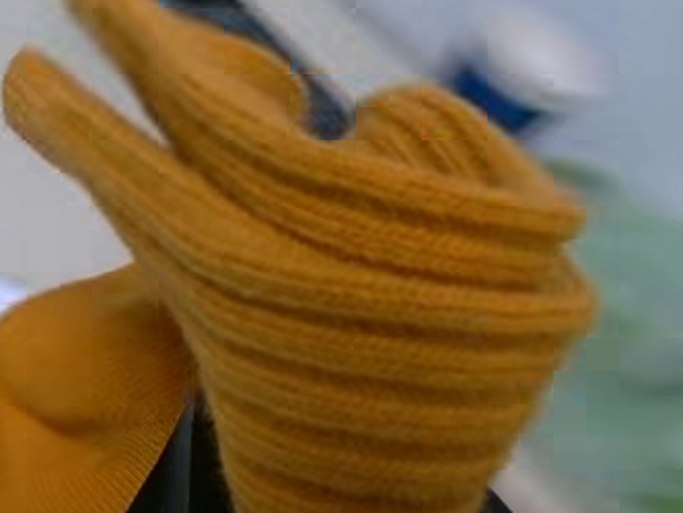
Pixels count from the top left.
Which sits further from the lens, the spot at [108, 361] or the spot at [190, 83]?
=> the spot at [108, 361]
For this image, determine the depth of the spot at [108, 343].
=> 10.8 cm
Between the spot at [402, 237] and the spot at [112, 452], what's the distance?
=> 6.3 cm
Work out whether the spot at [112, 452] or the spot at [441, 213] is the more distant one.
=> the spot at [112, 452]
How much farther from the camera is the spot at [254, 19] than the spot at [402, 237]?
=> 40.8 cm
